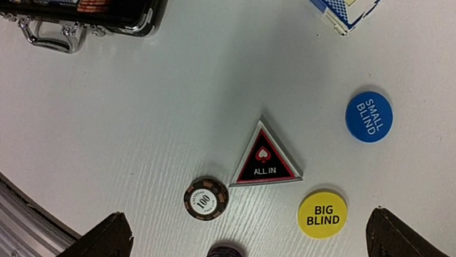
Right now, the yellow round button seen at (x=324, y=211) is 7.2 inches from the gripper tips.
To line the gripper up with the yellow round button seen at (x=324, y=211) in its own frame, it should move 2.9 inches to the right and 5.0 inches down.
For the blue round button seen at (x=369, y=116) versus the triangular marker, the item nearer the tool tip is the triangular marker.
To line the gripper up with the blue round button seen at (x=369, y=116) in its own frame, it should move 4.8 inches to the right and 1.9 inches down.
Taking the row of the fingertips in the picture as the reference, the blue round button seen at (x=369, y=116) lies above it.
